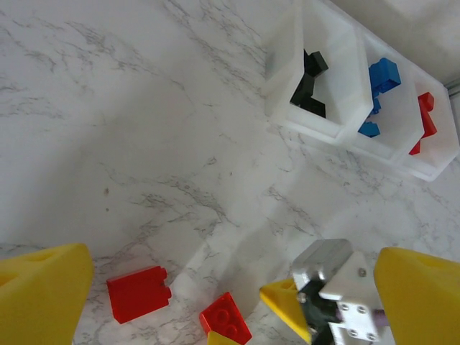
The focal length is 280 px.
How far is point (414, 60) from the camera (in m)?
0.705
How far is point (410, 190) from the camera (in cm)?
51.1
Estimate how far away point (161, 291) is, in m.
0.224
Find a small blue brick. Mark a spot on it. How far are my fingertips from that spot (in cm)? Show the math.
Where the fingertips would meet: pixel (231, 259), depth ~ 9.5 cm
Small blue brick: pixel (384, 72), depth ~ 43.5 cm
Forward = object depth - fingertip depth = 43.5 - 9.5 = 34.0 cm
Right of the fingertips ~ 24.1 cm
Down from the fingertips ~ -18.4 cm
Total distance = sqrt(forward**2 + right**2 + down**2) = sqrt(34.0**2 + 24.1**2 + (-18.4)**2) = 45.6 cm
